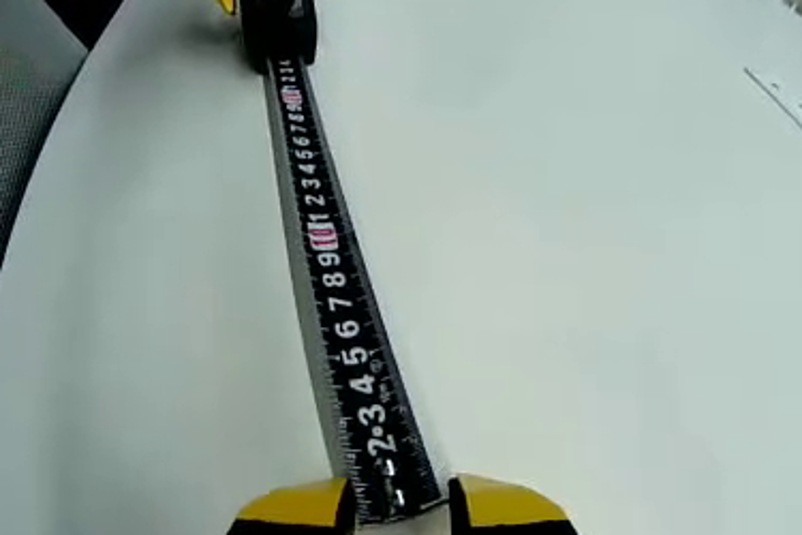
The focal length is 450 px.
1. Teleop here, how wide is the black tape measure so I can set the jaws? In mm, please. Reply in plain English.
To fit around the black tape measure, the fingers should spread 27 millimetres.
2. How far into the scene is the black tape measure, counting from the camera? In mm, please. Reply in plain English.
The black tape measure lies at roughly 135 millimetres from the camera.
